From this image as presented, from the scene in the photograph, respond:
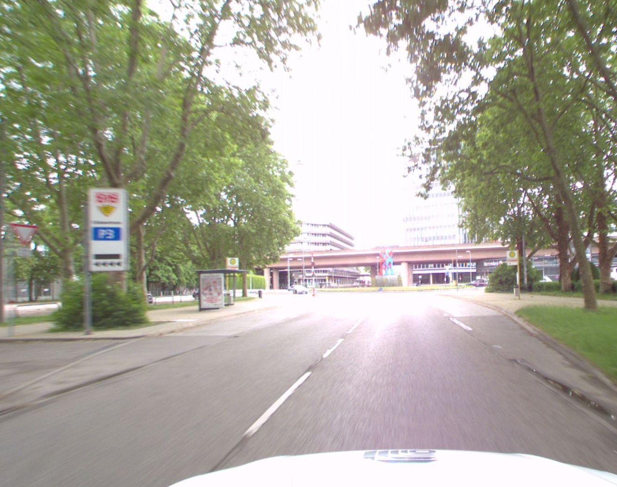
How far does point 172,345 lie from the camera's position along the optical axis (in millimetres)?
13632

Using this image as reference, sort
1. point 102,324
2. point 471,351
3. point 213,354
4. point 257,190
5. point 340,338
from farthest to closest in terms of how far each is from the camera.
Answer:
point 257,190 > point 102,324 > point 340,338 > point 213,354 > point 471,351

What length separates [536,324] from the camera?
40.1ft

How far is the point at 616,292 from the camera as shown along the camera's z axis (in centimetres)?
2686

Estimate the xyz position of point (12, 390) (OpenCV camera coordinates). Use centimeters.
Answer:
(-471, 241, 822)

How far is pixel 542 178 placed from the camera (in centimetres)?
1699

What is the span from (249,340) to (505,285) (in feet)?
139

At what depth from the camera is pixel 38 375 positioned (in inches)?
371

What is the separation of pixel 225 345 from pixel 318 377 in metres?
6.24

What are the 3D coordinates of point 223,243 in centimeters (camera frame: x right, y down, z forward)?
(-777, 11, 4652)

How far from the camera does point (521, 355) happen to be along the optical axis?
8.60 metres

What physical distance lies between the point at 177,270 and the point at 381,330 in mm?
65942

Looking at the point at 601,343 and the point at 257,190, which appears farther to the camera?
the point at 257,190

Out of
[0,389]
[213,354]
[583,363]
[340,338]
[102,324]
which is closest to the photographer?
[583,363]

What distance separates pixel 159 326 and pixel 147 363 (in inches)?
298

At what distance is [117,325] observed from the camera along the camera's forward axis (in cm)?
1824

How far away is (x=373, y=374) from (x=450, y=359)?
82.8 inches

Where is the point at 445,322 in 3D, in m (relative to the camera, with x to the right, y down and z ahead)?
(5.46, 3.06, 16.75)

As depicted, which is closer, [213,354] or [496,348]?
[496,348]

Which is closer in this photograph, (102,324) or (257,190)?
(102,324)

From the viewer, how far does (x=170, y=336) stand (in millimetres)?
15662

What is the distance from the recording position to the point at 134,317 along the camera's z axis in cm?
1894

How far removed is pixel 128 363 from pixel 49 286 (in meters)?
57.2
